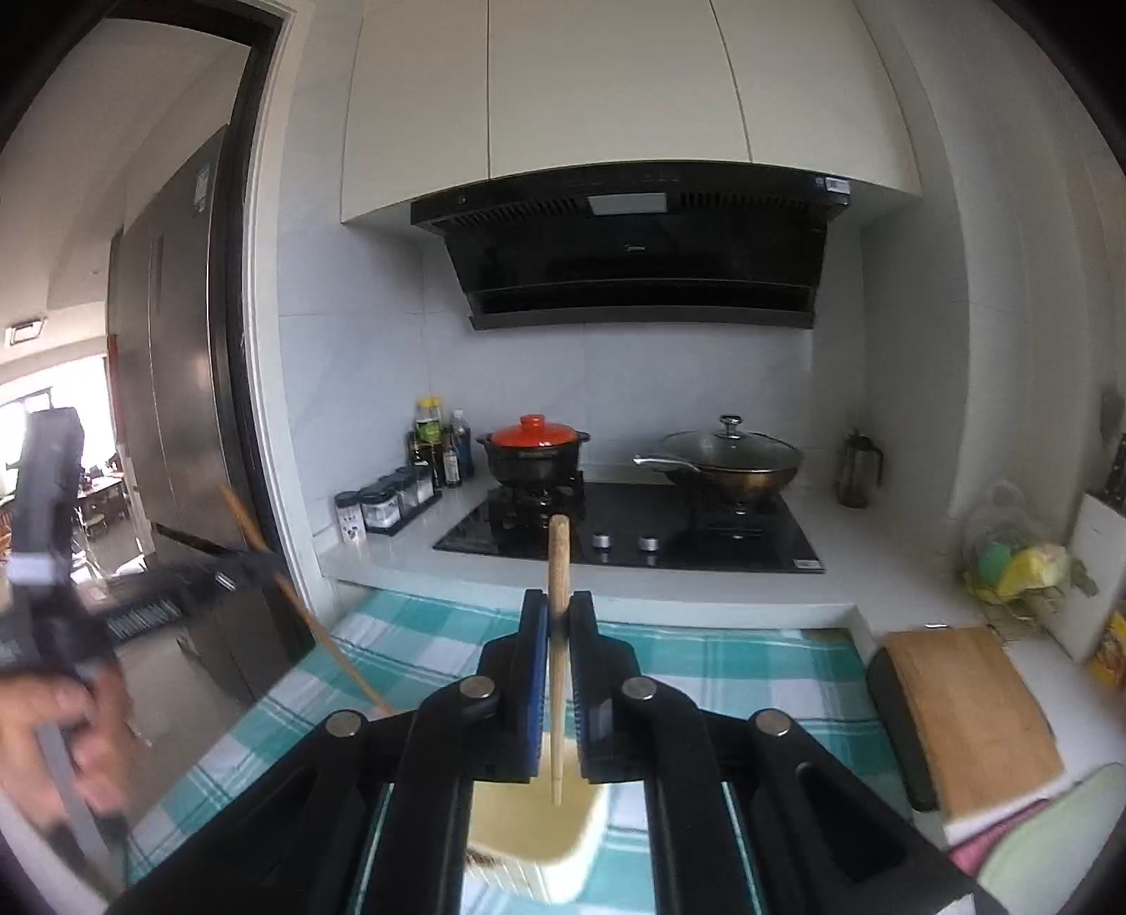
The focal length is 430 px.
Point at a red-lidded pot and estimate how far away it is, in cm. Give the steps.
Location: (537, 452)
Opposite edges: (489, 471), (585, 433)
Span in the image = sqrt((585 - 489)^2 + (471 - 433)^2) = 103 px
Actual span: about 22.8 cm
Depth = focal length * actual span / span in the image = 430 * 22.8 / 103 = 95.2 cm
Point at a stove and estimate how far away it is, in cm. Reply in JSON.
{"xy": [756, 528], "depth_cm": 80.8}
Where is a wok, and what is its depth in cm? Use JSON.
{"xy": [740, 465], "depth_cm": 75.3}
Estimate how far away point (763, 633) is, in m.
0.607
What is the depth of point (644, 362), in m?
1.098
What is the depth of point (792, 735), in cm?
6.1
